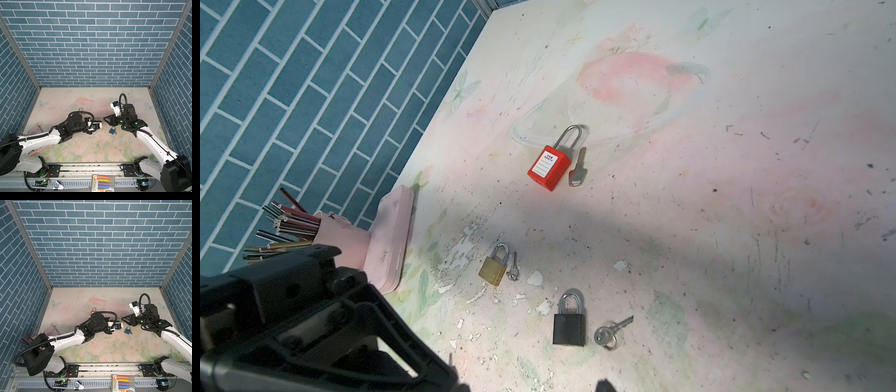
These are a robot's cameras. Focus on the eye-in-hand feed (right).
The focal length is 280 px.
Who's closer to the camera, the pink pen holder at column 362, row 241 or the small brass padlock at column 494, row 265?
small brass padlock
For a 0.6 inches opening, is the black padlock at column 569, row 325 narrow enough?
No
